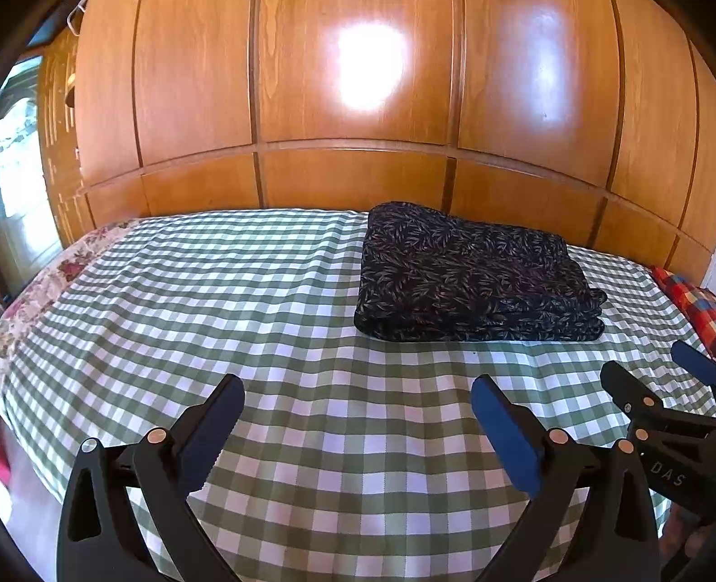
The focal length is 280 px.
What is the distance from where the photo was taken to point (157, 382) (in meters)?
0.198

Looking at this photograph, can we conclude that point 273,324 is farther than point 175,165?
No

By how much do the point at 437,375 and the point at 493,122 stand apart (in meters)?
0.452

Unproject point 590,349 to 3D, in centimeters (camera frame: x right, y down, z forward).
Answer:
(26.0, 6.3, 22.5)

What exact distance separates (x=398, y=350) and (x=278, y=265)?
0.659 ft

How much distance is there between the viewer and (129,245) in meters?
0.422

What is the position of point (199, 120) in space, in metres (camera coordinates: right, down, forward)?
(-0.344, -0.374, 0.452)

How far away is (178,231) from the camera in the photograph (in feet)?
1.480

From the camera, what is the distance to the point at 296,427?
0.581 feet

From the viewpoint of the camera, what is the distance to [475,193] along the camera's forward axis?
1.571 ft

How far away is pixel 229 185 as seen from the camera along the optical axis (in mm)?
542

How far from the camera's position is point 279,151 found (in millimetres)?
490

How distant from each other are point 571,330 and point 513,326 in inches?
3.31

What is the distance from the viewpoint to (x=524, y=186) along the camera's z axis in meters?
0.446

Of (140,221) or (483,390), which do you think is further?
(140,221)

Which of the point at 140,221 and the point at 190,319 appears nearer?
the point at 190,319

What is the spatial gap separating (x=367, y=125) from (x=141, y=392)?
1.685ft

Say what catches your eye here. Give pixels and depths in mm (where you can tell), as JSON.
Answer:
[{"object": "bed", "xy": [268, 323], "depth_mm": 269}, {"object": "window", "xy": [18, 147]}, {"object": "floral cover", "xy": [36, 293]}]
